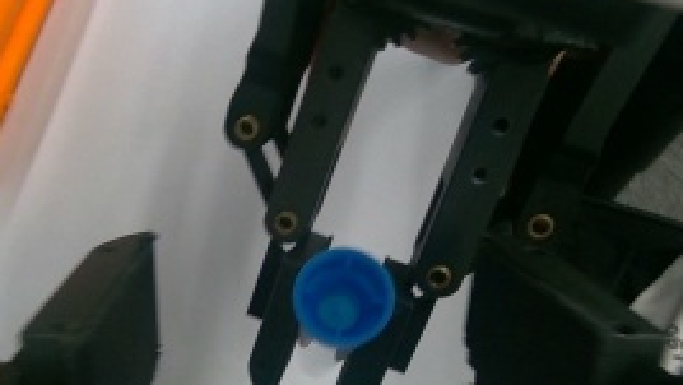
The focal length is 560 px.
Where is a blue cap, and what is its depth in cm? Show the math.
Location: (342, 294)
Edges: (294, 299), (393, 299)
Size in pixels = 393 - 294 = 99 px
True size ≈ 1.7 cm
Depth = focal length × true size / size in pixels = 560 × 1.7 / 99 = 9.6 cm
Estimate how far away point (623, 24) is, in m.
0.087
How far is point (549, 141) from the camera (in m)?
0.113
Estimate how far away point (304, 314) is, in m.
0.098
